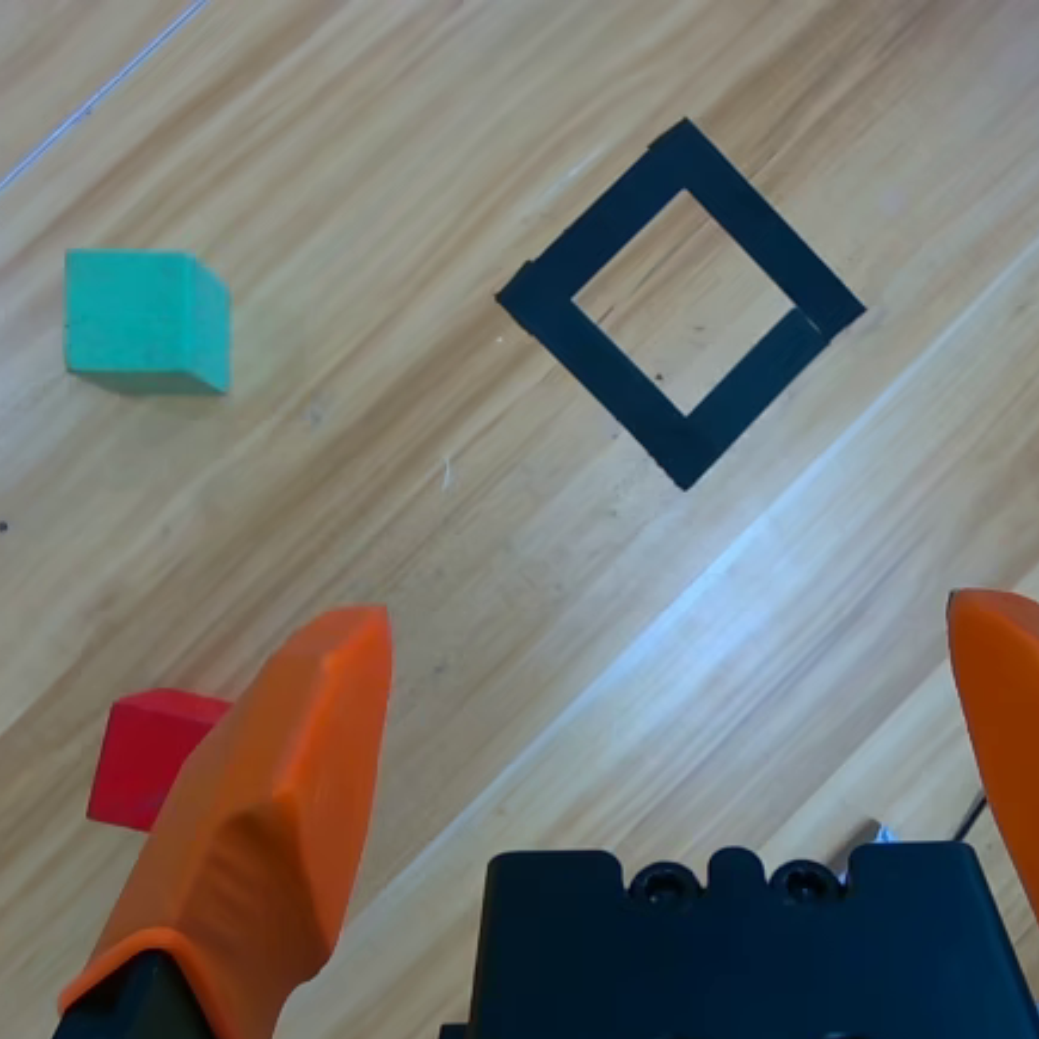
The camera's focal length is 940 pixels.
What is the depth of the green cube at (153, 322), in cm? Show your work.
Actual size: about 5.2 cm
Opposite edges: (65, 322), (228, 322)
Apparent size = 228 - 65 = 163 px
Distance = focal length * actual size / apparent size = 940 * 5.2 / 163 = 30.0 cm
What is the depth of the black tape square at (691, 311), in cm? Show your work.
Actual size: about 10.1 cm
Opposite edges: (590, 207), (774, 395)
Apparent size = sqrt((774 - 590)^2 + (395 - 207)^2) = 263 px
Distance = focal length * actual size / apparent size = 940 * 10.1 / 263 = 36.1 cm
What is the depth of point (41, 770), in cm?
34.3
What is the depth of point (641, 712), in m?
0.360
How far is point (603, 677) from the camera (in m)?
0.359
